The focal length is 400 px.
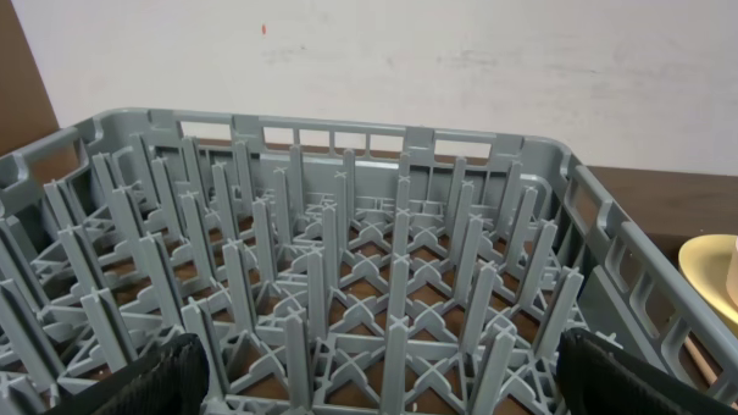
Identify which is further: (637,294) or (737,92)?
(737,92)

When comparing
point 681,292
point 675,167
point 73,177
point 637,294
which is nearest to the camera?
point 681,292

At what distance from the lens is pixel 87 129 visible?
15.84 inches

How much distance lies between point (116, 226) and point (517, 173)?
1.320 feet

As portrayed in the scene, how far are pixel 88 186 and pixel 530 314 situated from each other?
0.436m

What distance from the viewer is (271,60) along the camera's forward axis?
1.864 ft

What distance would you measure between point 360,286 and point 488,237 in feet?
0.491

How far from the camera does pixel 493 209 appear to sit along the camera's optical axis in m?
0.448

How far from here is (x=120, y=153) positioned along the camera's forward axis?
0.442 metres

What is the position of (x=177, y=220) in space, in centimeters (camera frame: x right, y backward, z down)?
(-18.4, -38.4, 1.2)

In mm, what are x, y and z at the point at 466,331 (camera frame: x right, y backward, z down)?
(66, -264, 84)

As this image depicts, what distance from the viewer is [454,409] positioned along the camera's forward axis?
24.0cm

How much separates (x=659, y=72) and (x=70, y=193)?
71.6cm

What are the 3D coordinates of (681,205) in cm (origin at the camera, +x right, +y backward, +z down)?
(41.2, -50.8, -0.3)

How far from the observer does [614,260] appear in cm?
28.1

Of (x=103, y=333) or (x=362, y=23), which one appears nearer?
(x=103, y=333)

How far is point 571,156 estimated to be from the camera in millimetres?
381

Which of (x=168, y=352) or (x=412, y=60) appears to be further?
(x=412, y=60)

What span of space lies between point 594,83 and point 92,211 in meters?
0.638

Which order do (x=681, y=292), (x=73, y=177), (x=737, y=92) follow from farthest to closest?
(x=737, y=92)
(x=73, y=177)
(x=681, y=292)

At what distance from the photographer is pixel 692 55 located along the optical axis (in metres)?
0.514

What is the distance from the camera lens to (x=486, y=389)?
208mm

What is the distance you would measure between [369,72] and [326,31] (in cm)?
7.9
